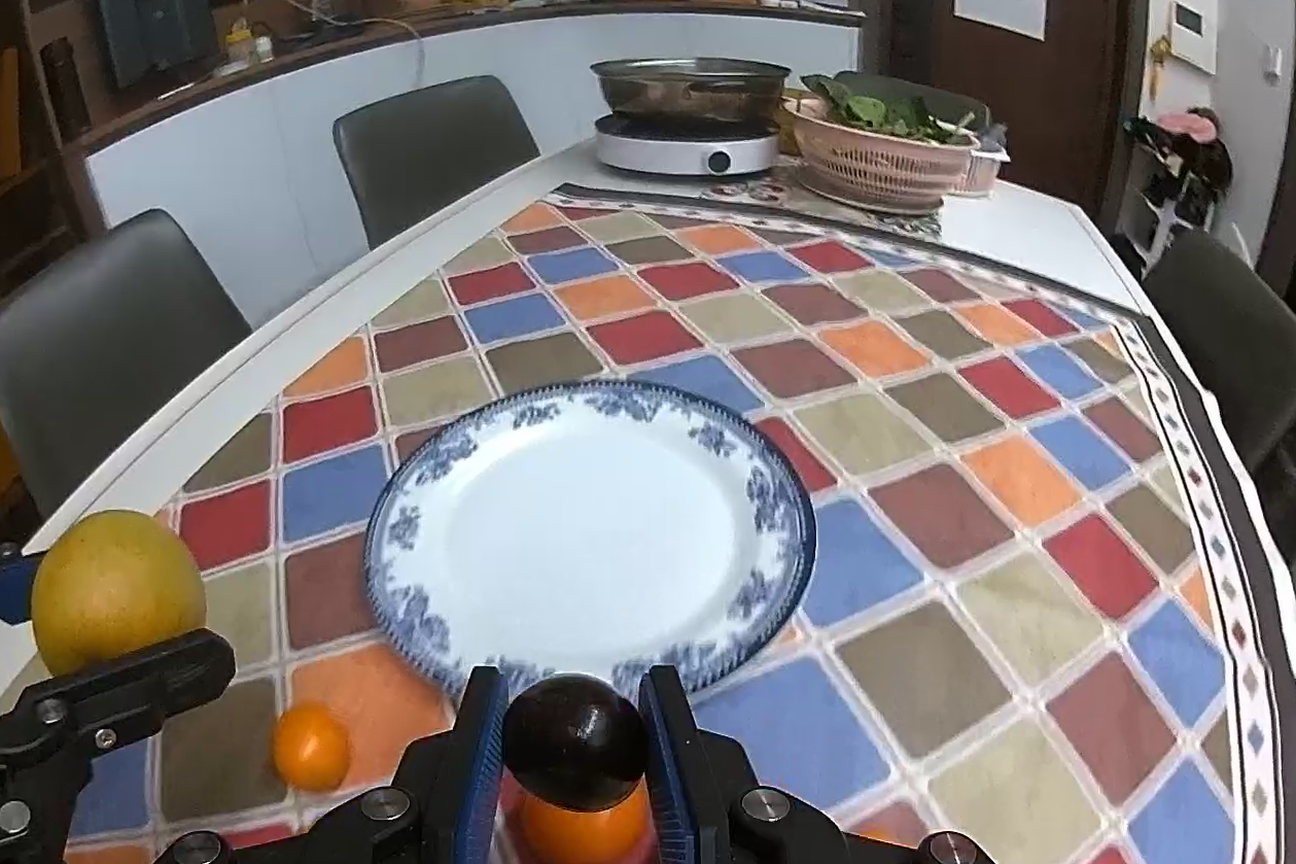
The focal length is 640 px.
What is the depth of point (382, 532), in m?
0.308
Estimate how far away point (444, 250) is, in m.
0.601
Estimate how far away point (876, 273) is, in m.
0.502
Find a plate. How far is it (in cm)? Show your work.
Pixel: (605, 527)
Edges: (367, 536), (814, 538)
Size in pixels = √((814 - 367)² + (538 - 536)²) = 447 px
True size ≈ 21.6 cm
Distance = focal length × true size / size in pixels = 640 × 21.6 / 447 = 30.9 cm
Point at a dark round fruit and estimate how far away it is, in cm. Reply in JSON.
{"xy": [576, 747], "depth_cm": 10.2}
